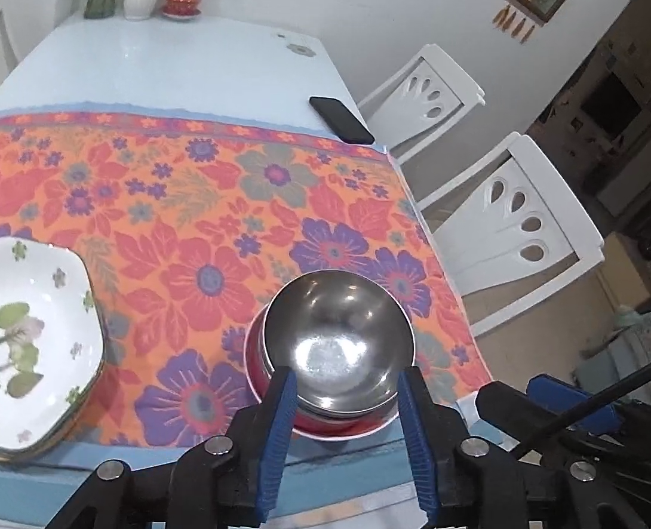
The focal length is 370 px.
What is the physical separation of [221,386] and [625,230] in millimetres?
5882

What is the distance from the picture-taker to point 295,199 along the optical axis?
19.54 inches

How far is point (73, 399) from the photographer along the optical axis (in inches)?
8.27

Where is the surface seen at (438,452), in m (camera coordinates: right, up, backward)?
(0.027, -0.046, -0.079)

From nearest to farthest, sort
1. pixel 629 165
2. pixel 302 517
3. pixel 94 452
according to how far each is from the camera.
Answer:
pixel 94 452 → pixel 302 517 → pixel 629 165

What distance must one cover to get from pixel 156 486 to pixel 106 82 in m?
0.694

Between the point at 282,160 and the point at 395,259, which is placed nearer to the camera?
the point at 395,259

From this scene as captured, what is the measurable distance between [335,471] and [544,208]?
0.636 metres

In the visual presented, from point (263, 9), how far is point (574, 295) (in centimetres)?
256.3

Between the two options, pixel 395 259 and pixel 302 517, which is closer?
pixel 302 517

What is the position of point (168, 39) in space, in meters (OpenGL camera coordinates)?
(-0.380, 0.541, -0.700)

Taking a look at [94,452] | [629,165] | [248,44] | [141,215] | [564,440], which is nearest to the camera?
[564,440]

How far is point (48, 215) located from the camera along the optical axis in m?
0.332

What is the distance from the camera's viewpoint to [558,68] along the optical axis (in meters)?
1.217

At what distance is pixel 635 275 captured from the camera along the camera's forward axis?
2251 millimetres

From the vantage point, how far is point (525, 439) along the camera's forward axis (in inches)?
4.48

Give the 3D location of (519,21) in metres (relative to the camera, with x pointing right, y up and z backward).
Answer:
(0.716, 0.943, -1.027)

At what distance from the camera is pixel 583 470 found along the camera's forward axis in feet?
0.202

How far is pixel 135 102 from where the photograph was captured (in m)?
0.509

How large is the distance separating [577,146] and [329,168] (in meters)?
4.285

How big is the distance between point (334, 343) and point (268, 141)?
1.273ft

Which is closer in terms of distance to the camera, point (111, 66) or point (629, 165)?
point (111, 66)

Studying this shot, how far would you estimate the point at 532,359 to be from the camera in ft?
5.261
